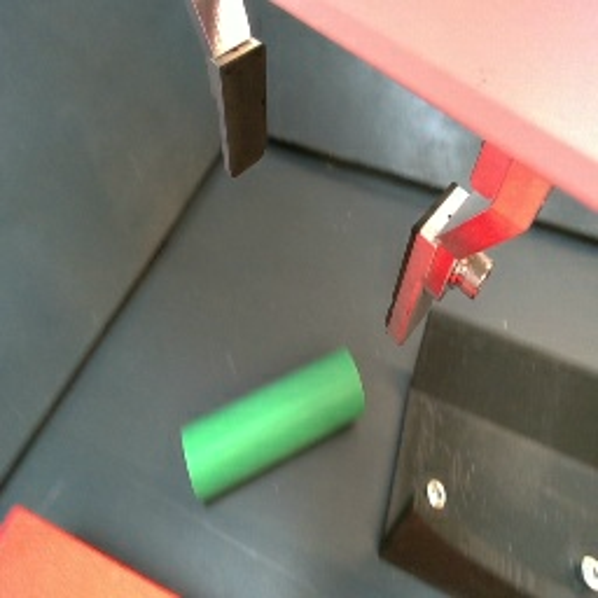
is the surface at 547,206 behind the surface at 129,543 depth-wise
Yes.
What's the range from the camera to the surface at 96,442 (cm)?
22.5 centimeters.
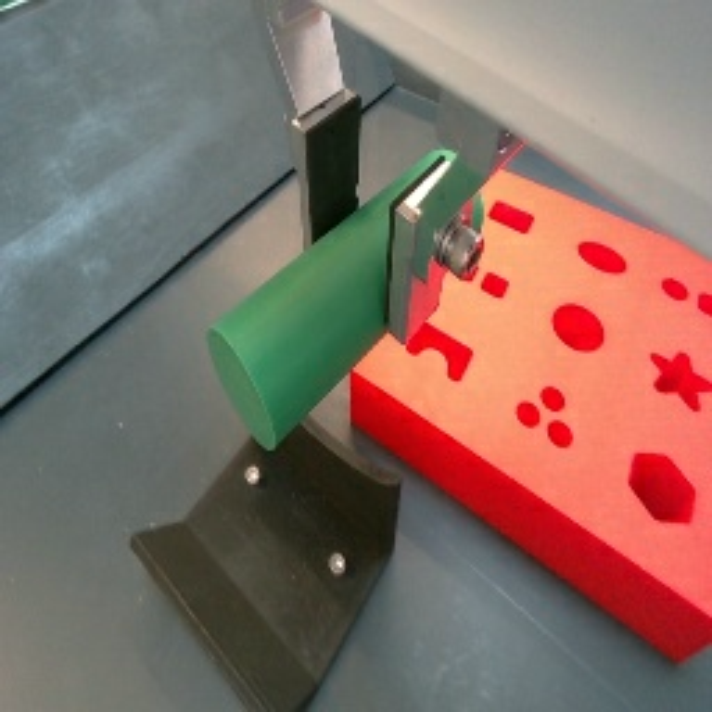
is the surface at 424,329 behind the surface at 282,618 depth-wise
Yes.
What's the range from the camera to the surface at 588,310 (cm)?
31.6 centimeters.
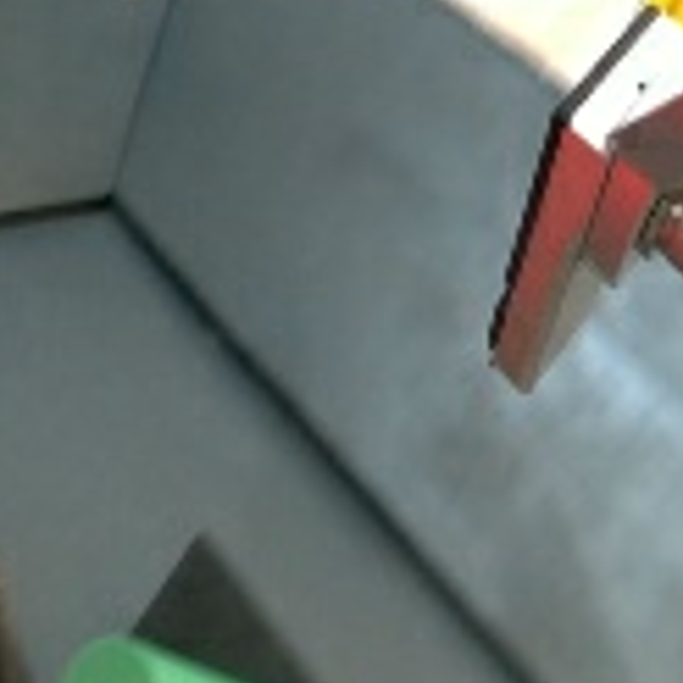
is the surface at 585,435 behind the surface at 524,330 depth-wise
Yes.
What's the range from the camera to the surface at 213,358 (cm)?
46.0 centimeters.
